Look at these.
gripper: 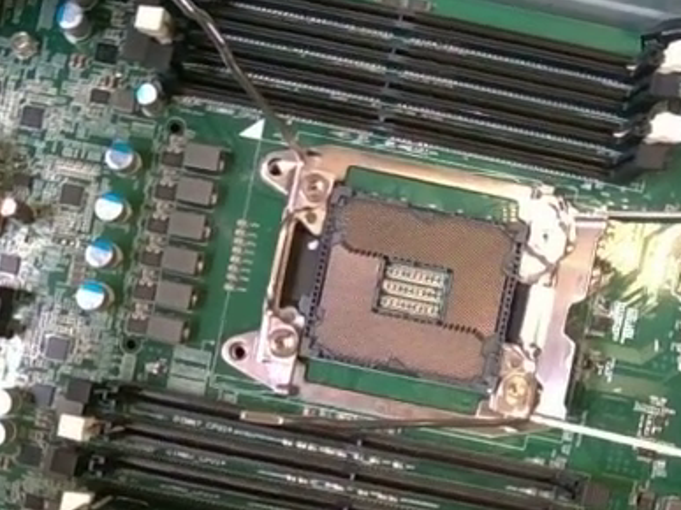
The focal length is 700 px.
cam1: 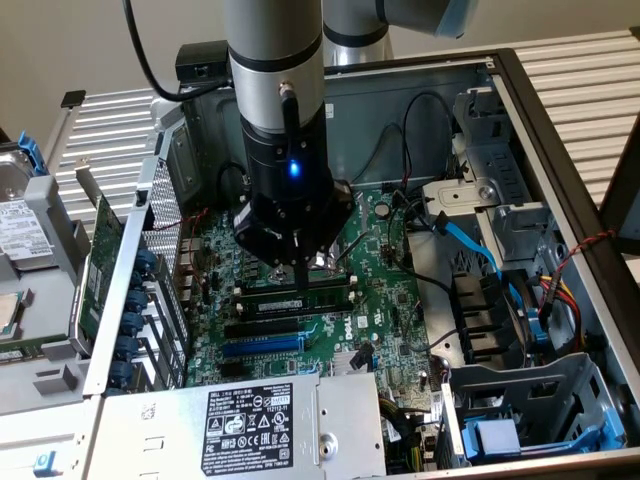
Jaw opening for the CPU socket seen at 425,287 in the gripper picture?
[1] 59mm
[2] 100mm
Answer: 1
